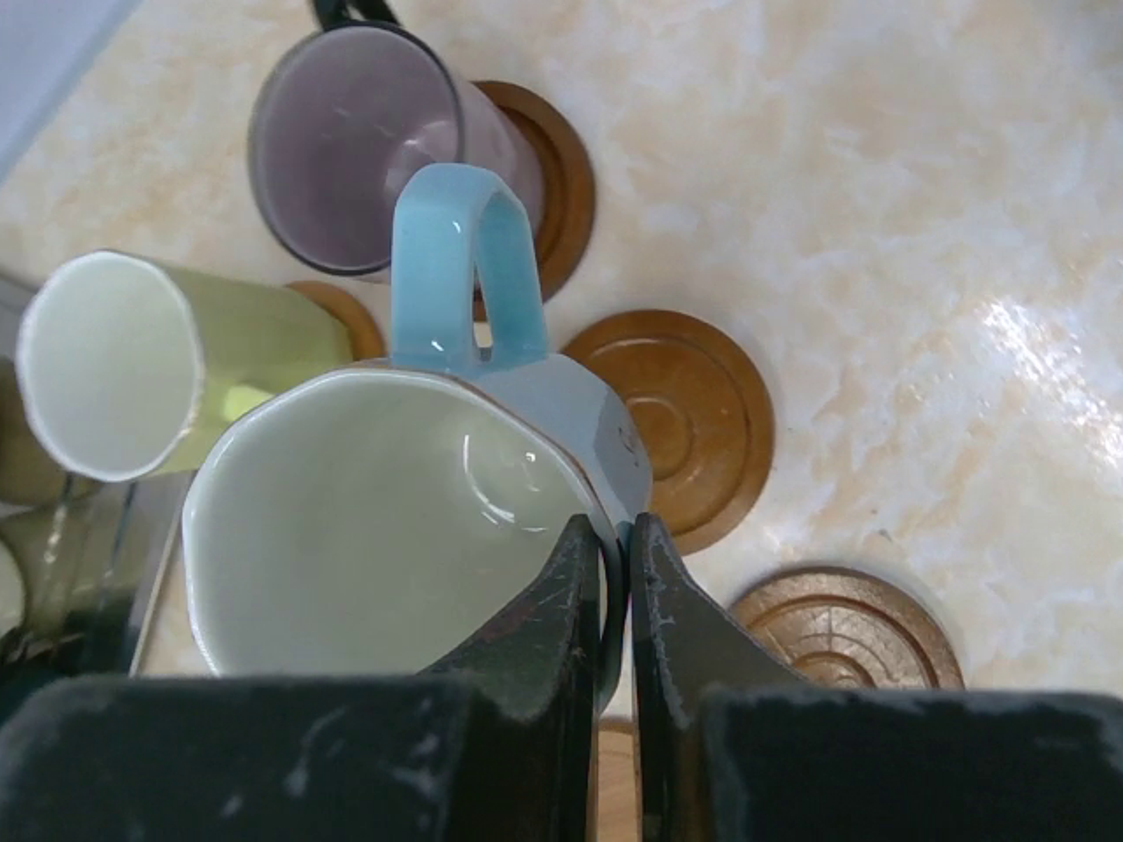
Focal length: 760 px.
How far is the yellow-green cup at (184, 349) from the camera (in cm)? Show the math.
True size: about 7.3 cm
Endpoints: (158, 472), (201, 275)
Apparent size = sqrt((201 - 158)^2 + (472 - 275)^2) = 202 px
Distance = focal length * true size / apparent size = 760 * 7.3 / 202 = 27.5 cm
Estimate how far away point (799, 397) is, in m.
0.326
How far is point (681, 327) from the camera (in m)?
0.329
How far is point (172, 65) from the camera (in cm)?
40.2
